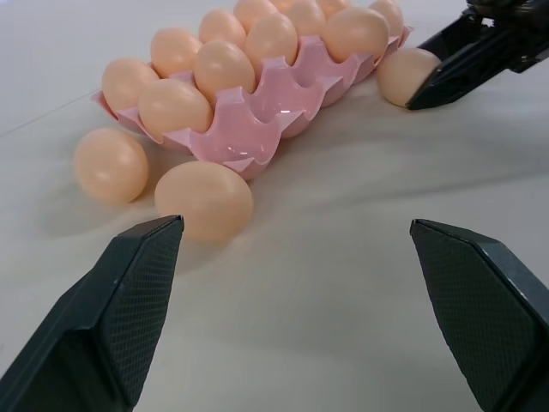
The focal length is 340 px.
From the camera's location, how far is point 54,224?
19.2 centimetres

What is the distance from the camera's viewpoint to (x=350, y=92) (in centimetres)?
27.1

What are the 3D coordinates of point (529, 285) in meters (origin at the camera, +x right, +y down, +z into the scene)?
(0.048, 0.015, 0.063)

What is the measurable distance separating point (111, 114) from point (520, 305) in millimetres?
235

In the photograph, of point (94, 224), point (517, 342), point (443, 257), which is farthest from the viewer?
point (94, 224)

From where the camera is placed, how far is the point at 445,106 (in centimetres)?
24.6

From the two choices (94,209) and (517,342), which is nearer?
(517,342)

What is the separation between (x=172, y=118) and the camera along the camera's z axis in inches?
7.39

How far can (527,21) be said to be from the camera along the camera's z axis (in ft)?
0.61

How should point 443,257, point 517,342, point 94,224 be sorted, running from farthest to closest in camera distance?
point 94,224 > point 443,257 > point 517,342

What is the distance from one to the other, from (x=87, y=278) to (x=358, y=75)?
227 millimetres

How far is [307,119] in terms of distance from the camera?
0.669ft

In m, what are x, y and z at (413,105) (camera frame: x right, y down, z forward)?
(0.096, -0.071, 0.232)

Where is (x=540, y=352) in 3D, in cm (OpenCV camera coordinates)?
(4.5, 2.5, 5.7)

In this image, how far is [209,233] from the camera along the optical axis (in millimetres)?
158

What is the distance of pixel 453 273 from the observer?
0.263 feet

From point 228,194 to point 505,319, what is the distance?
0.12 meters

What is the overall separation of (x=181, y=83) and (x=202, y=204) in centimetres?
8.4

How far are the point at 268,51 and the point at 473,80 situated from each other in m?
0.13

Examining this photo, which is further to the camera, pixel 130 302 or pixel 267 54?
pixel 267 54

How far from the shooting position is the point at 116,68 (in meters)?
0.21

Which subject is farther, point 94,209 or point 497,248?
point 94,209
